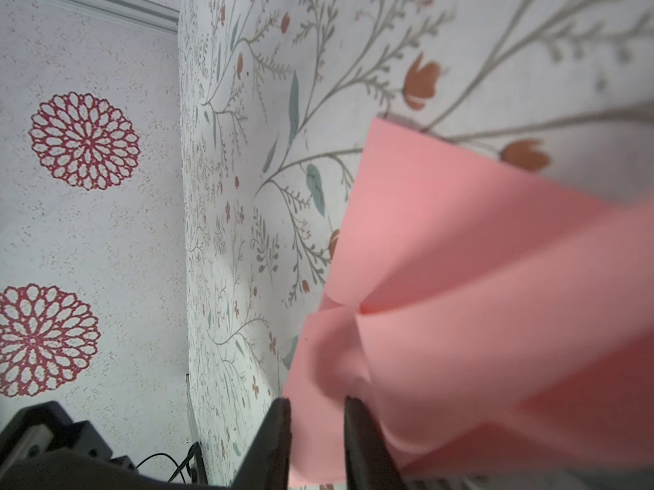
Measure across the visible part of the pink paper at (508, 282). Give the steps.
Real span ≈ 5.4 cm
Opposite edges: (508, 165), (508, 471)
Span in the image = 471 − 165 = 306 px
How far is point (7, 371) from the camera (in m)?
0.541
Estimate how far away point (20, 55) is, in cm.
50.0
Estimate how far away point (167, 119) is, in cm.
61.8
